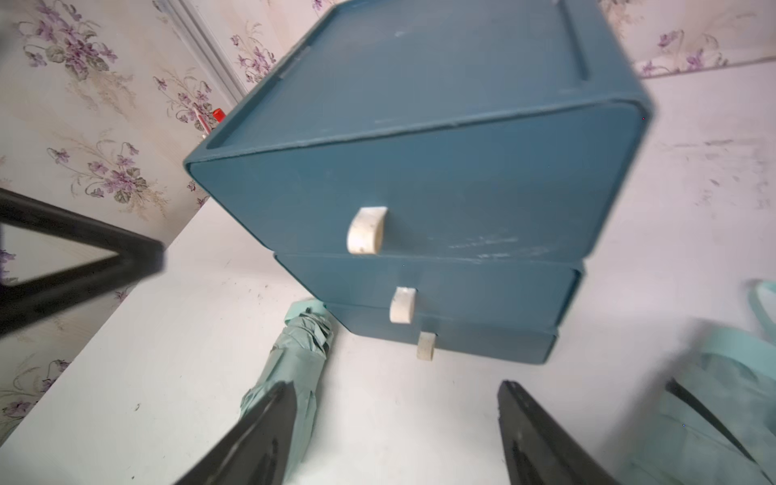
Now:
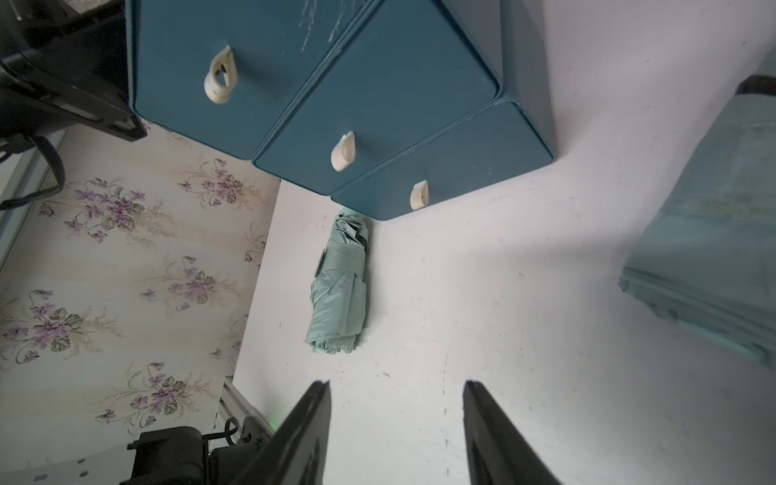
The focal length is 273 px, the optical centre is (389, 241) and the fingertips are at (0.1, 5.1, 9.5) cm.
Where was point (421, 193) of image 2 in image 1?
[431, 347]
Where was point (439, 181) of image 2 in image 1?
[448, 340]
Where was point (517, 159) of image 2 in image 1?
[520, 355]
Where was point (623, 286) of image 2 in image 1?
out of view
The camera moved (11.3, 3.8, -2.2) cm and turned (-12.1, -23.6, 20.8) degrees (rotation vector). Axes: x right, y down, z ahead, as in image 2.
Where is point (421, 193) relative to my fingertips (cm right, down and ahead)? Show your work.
Same point in image 1: (431, 347)
Lens distortion: small
Corrected for the turn = (431, 347) rotated by (12.1, 23.6, -20.8) degrees = (585, 252)
Shift in x = 585 - 421 = 164 px
Pixels from centre = 585 - 389 = 196 px
Depth = (focal length · move right - pixels from centre · move ahead) / shift = (273 · 11.3 - 196 · (-2.2)) / 164 = (3084.9 - (-431.2)) / 164 = 3516.1 / 164 = 21.4 cm
Right of the camera ≈ 2.5 cm
Down from the camera ≈ -3.5 cm
Offset = (right, down, depth) - fingertips = (2.5, -3.5, 21.4) - (0.1, 5.1, 9.5) = (2.4, -8.6, 11.9) cm
Is that point where the fingertips would close? no
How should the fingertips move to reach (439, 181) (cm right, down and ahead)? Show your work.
Same point in image 1: (448, 340)
Lens distortion: small
Corrected for the turn = (448, 340) rotated by (12.1, 23.6, -20.8) degrees = (606, 239)
Shift in x = 606 - 439 = 167 px
Pixels from centre = 606 - 389 = 217 px
Depth = (focal length · move right - pixels from centre · move ahead) / shift = (273 · 11.3 - 217 · (-2.2)) / 167 = (3084.9 - (-477.4)) / 167 = 3562.3 / 167 = 21.3 cm
Right of the camera ≈ 3.9 cm
Down from the camera ≈ -4.4 cm
Offset = (right, down, depth) - fingertips = (3.9, -4.4, 21.3) - (0.1, 5.1, 9.5) = (3.8, -9.5, 11.8) cm
Is that point where the fingertips would close? no
